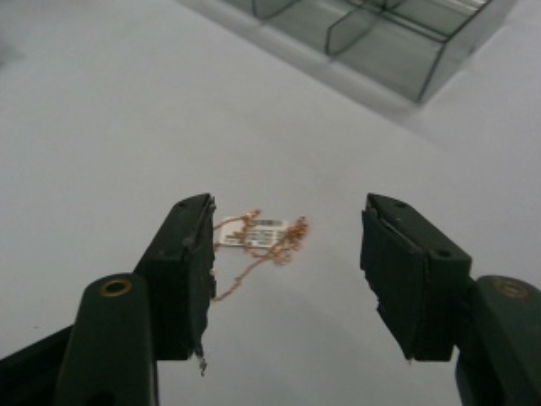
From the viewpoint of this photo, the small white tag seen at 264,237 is 0.168 metres away.
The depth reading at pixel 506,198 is 0.180 metres.
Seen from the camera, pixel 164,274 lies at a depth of 0.070 metres.
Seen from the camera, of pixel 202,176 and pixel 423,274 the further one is pixel 202,176.
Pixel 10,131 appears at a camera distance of 0.202 metres.
